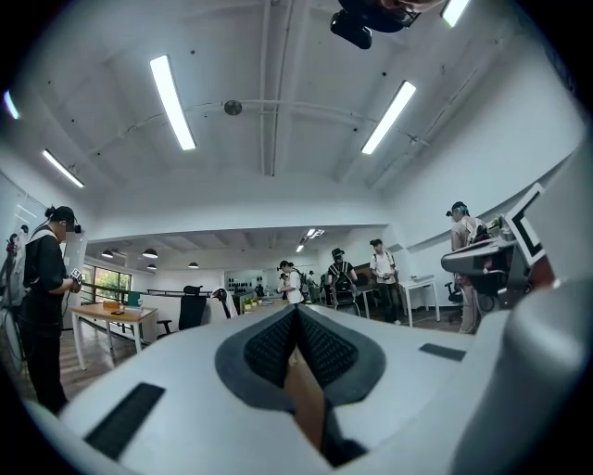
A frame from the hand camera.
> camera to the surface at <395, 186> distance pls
2.823 m
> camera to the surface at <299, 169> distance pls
2.974 m
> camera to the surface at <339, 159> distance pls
2.722 m
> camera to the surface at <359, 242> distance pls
4.602 m
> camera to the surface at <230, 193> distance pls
2.606 m
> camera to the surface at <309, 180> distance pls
3.022 m
